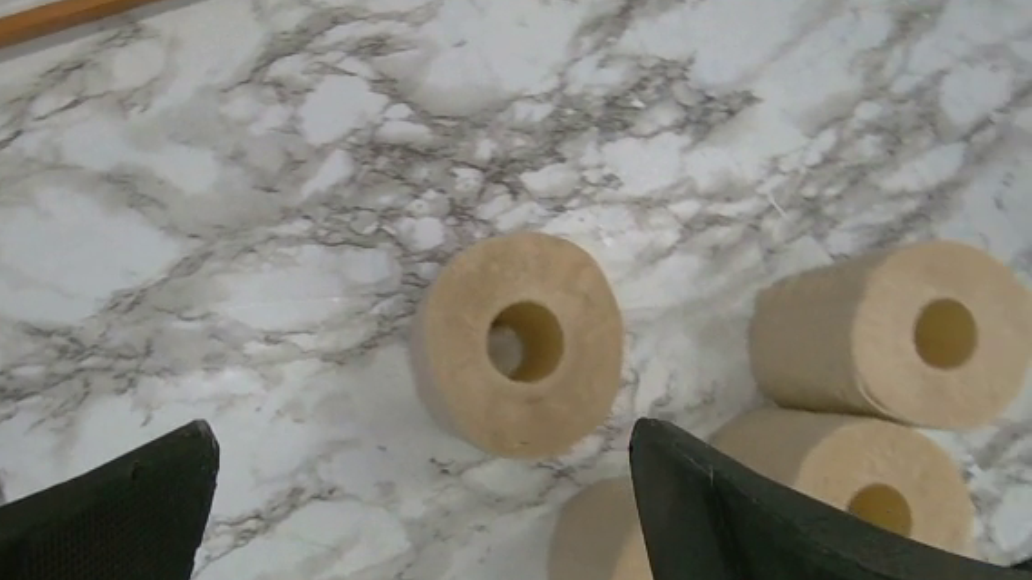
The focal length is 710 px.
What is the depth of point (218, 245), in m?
0.44
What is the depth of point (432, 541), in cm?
44.8
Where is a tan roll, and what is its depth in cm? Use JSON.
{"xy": [517, 334], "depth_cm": 40.3}
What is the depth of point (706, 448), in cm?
12.4
